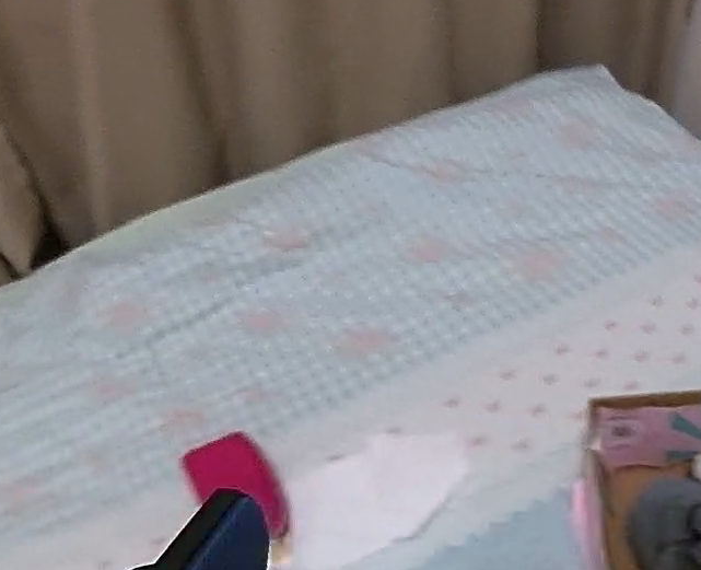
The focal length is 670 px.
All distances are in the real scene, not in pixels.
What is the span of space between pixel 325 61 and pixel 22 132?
0.43 m

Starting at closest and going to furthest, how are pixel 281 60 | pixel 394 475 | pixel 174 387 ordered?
1. pixel 394 475
2. pixel 174 387
3. pixel 281 60

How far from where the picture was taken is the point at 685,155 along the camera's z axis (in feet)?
2.73

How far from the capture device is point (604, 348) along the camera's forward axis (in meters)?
0.66

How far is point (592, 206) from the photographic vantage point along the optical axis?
0.80 meters

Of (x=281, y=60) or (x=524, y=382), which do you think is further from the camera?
(x=281, y=60)

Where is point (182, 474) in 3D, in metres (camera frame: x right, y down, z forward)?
(-0.178, 0.183, 0.649)

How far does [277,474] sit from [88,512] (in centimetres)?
21.2

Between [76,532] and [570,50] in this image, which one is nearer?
[76,532]

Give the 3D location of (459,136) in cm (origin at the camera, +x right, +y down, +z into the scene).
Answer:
(14.2, -20.1, 88.4)

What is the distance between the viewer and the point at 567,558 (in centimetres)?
50.3

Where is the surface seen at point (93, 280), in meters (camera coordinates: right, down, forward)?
(-0.334, -0.008, 0.822)

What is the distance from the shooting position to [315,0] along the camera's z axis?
847 mm

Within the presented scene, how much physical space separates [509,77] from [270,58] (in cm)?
38.2

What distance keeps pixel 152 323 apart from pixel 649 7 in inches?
35.23

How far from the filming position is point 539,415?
2.022ft

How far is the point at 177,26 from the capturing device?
0.82 metres

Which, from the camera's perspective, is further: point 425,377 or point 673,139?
point 673,139

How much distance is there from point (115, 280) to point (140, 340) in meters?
0.10

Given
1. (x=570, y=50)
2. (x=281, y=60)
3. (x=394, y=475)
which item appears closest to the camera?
(x=394, y=475)

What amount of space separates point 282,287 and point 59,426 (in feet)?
1.02

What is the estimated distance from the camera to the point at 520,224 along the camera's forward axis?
2.592ft

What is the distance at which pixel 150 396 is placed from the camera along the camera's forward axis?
0.72m
